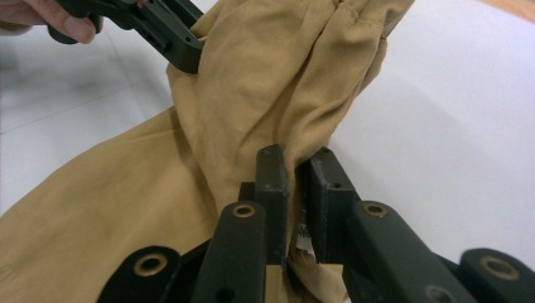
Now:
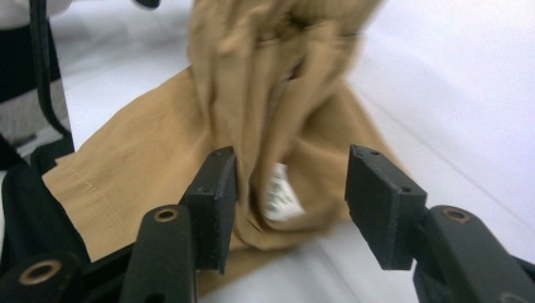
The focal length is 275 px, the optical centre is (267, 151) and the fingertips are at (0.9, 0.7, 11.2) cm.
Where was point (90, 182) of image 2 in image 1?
[9, 266]
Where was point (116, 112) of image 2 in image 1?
[55, 171]
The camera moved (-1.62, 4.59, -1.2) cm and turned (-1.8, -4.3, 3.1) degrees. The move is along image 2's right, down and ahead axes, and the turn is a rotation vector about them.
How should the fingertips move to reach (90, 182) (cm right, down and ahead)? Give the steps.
Match in image 1: (9, 266)
Lens distortion: small
Corrected for the turn = (9, 266) rotated by (1.8, 4.3, -3.1) degrees = (54, 261)
Parallax in y = 261 - 182 = 79 px
Pixels from centre = 261 - 151 = 110 px
Depth = (focal length · move down - pixels from centre · move ahead) / parallax = (275 · 4.59 - 110 · (-1.2)) / 79 = (1262.25 - (-132)) / 79 = 1394.25 / 79 = 17.6 cm
Right of the camera = (x - centre x) · depth / focal length = (90 - 267) · 17.6 / 275 = -11.3 cm
Down from the camera = (y - centre y) · depth / focal length = (182 - 151) · 17.6 / 275 = 2.0 cm
From the fingertips = (right, down, depth) - fingertips = (-11.3, 2.0, 17.6) - (0.9, 0.7, 11.2) = (-12.2, 1.3, 6.4) cm
Would the fingertips close on that exact spot? no
